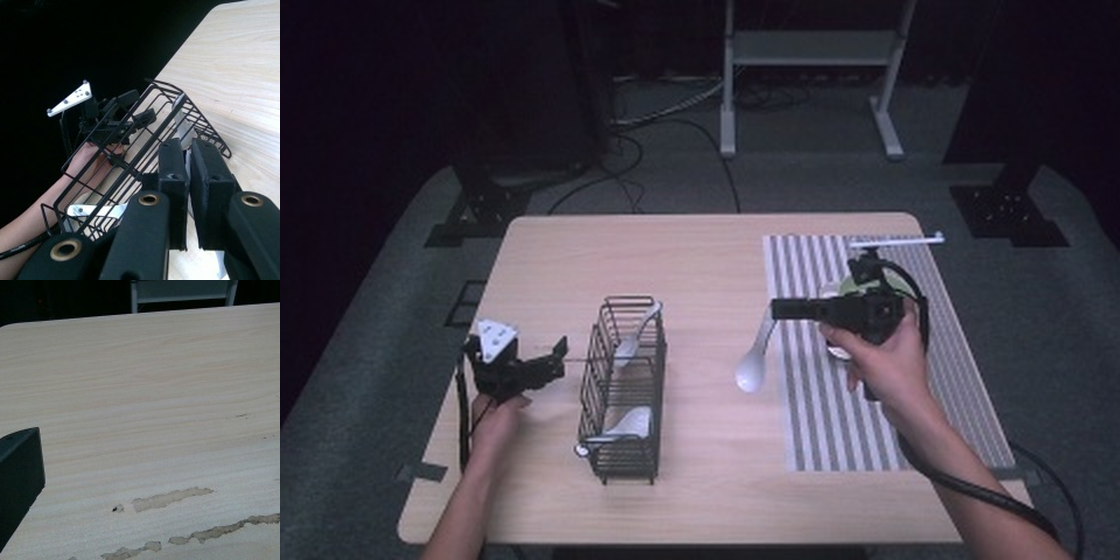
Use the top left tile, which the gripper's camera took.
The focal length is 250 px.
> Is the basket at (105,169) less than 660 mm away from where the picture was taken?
yes
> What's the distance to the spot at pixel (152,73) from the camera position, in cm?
129.4 cm
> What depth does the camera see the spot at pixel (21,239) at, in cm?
44.2 cm
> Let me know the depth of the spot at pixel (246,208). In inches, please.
2.5 in
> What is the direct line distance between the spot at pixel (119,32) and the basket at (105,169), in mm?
851 mm
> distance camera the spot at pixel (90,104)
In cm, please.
41.9 cm
